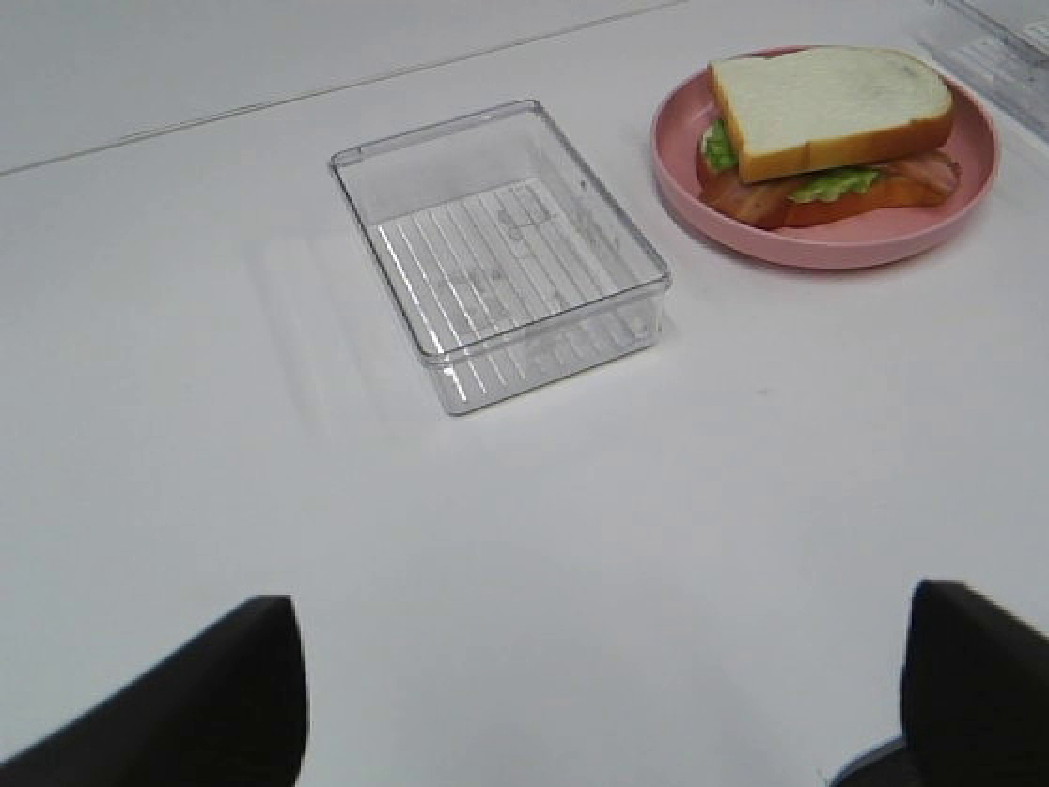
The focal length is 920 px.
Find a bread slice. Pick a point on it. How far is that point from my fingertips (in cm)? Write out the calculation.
Where the fingertips would meet: pixel (597, 653), depth ~ 12.1 cm
Bread slice: pixel (820, 108), depth ~ 53.9 cm
Forward = object depth - fingertip depth = 53.9 - 12.1 = 41.8 cm
Right of the fingertips ~ 12.9 cm
Down from the fingertips ~ -20.6 cm
Straight-line distance = sqrt(forward**2 + right**2 + down**2) = sqrt(41.8**2 + 12.9**2 + (-20.6)**2) = 48.4 cm
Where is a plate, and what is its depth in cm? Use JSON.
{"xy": [884, 235], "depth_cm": 54.1}
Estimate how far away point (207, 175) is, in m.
0.615
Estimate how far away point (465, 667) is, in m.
0.379
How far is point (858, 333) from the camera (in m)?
0.496
